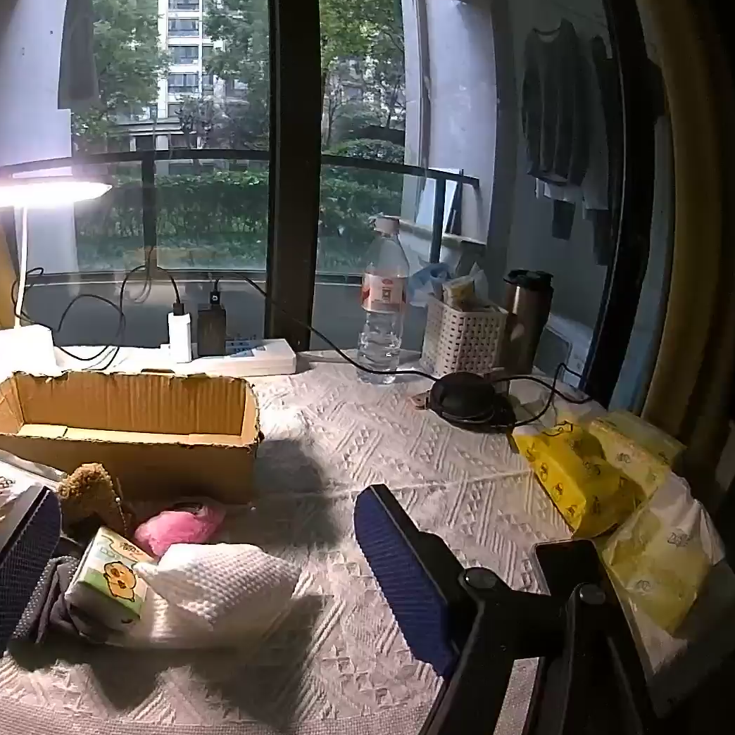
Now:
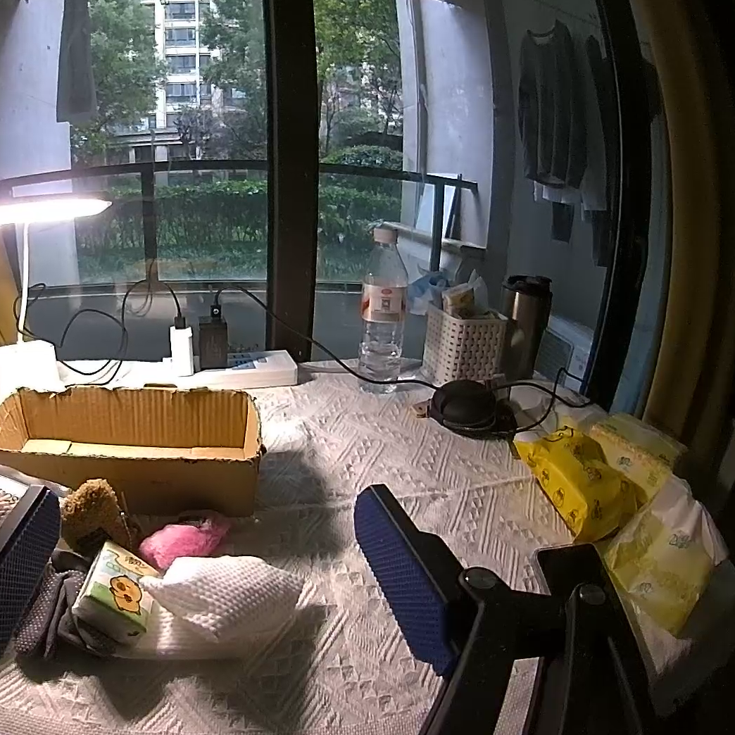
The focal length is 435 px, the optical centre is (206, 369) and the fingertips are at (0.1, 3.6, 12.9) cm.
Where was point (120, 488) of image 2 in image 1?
[116, 473]
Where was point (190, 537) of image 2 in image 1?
[186, 524]
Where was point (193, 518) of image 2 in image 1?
[189, 505]
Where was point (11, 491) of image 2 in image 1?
[5, 474]
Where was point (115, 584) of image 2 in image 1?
[109, 570]
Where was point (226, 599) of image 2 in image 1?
[221, 587]
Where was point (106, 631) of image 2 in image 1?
[99, 619]
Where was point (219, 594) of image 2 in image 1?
[214, 582]
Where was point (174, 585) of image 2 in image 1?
[169, 571]
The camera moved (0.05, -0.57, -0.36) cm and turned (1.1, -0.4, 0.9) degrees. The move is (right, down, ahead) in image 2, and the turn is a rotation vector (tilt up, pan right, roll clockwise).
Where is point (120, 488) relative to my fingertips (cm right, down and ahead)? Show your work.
Same point in image 1: (116, 473)
Lens distortion: small
With the camera's turn undone = (116, 473) rotated by (-1.1, 0.4, -0.9) degrees = (120, 483)
Parallax in y = 483 − 488 = -5 px, too small to triangulate
Depth ≈ 35.1 cm
Right of the camera ≈ -7.2 cm
Down from the camera ≈ 10.0 cm
From the fingertips = (right, down, depth) − fingertips = (-7.2, 10.0, 35.1) − (0.1, 3.6, 12.9) = (-7.3, 6.4, 22.2) cm
If I closed now, would that point be between the fingertips? no
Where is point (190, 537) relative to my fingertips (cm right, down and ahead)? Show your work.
Same point in image 1: (186, 524)
Lens distortion: small
With the camera's turn undone = (186, 524) rotated by (-1.1, 0.4, -0.9) degrees = (191, 534)
Parallax in y = 534 − 537 = -3 px, too small to triangulate
Depth ≈ 30.2 cm
Right of the camera ≈ -1.2 cm
Down from the camera ≈ 12.3 cm
From the fingertips = (right, down, depth) − fingertips = (-1.2, 12.3, 30.2) − (0.1, 3.6, 12.9) = (-1.3, 8.7, 17.3) cm
If I closed now, would that point be between the fingertips? no
